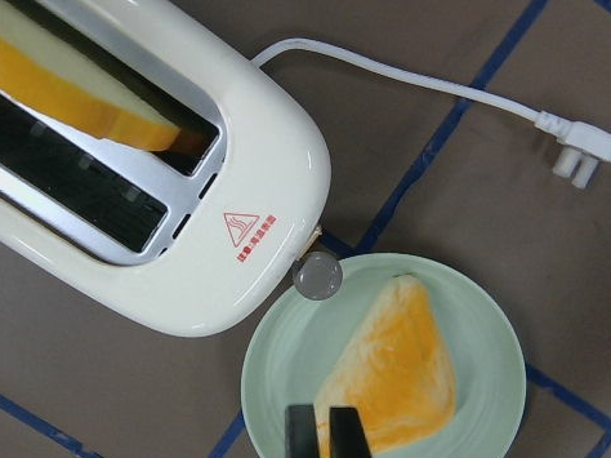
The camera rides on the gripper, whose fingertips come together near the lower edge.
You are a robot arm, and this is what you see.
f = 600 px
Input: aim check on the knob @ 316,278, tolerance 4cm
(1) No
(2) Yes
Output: 2
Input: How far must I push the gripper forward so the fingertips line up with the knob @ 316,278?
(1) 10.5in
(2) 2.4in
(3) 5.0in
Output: 3
